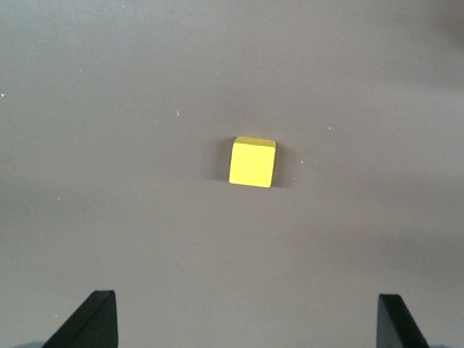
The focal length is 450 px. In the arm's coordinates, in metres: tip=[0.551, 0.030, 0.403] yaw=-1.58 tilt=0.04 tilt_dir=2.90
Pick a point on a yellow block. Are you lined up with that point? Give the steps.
Yellow block: at (253, 155)
Spot straight below the gripper: (270, 149)
Gap right in the picture ~ -0.020 m
Gap up in the picture ~ -0.007 m
Picture right, in the arm's axes = (cos(yaw), sin(yaw)) = (cos(-1.58), sin(-1.58)) = (-0.009, -1.000)
Picture up, in the arm's axes = (-sin(yaw), cos(yaw)) = (1.000, -0.009)
Move = gap right * picture right + gap up * picture up = -0.020 * (-0.009, -1.000) + (-0.007) * (1.000, -0.009) = (-0.007, 0.020) m
Goal = tip + move = (0.551, 0.030) + (-0.007, 0.020) = (0.544, 0.050) m
Length of the move = sqrt((-0.007)**2 + 0.020**2) = 0.021 m
Lined up (within 0.02 m)? 0.021 >= 0.02, so no
